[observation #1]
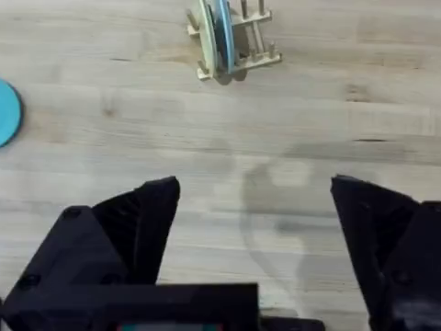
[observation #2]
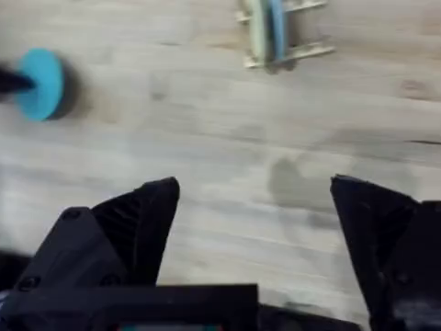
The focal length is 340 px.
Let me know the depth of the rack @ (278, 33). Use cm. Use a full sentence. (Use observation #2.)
The rack @ (278, 33) sits 39 cm from the camera.
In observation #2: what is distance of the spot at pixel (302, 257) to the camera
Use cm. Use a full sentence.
Measured from the camera, the spot at pixel (302, 257) is 49 cm away.
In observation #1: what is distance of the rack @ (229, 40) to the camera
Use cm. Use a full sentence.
The z-distance from the camera to the rack @ (229, 40) is 41 cm.
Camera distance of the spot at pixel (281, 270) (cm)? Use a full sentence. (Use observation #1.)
The spot at pixel (281, 270) lies at roughly 51 cm from the camera.
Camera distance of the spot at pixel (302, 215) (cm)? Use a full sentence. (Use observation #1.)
The spot at pixel (302, 215) lies at roughly 50 cm from the camera.
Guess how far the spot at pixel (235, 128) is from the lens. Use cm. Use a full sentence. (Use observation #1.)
Judging by eye, the spot at pixel (235, 128) is 52 cm from the camera.
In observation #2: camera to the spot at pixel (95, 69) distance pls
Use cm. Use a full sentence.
The spot at pixel (95, 69) has a depth from the camera of 56 cm.
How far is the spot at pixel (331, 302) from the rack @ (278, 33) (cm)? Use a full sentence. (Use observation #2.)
Going straight from the spot at pixel (331, 302) to the rack @ (278, 33) covers 38 cm.
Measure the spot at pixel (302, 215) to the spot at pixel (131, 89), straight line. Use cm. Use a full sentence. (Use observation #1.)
The segment joining the spot at pixel (302, 215) and the spot at pixel (131, 89) has a length of 33 cm.
